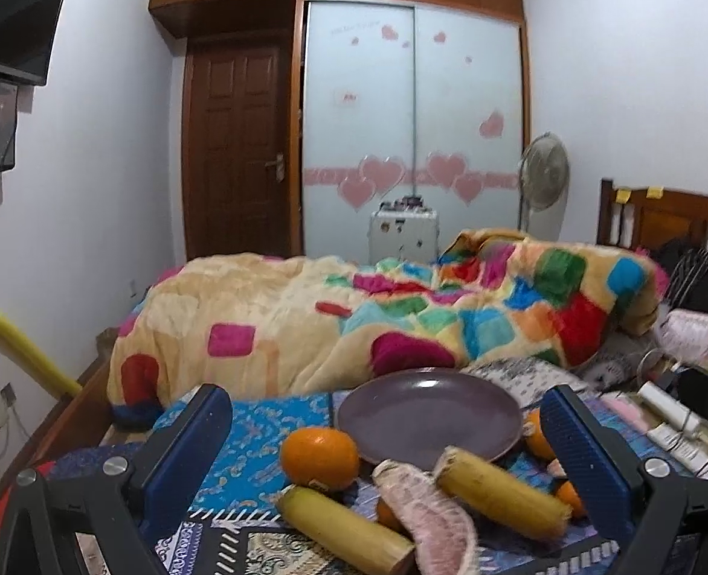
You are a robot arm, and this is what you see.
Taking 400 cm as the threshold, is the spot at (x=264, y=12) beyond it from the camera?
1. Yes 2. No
2. No
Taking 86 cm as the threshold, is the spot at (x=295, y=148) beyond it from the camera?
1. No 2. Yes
2. Yes
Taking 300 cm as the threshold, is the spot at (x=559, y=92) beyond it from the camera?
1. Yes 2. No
2. No
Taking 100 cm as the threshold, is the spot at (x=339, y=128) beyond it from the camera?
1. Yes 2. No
1. Yes
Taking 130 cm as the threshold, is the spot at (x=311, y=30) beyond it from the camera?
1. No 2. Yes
2. Yes
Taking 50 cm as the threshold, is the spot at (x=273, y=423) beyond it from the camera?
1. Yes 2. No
2. No
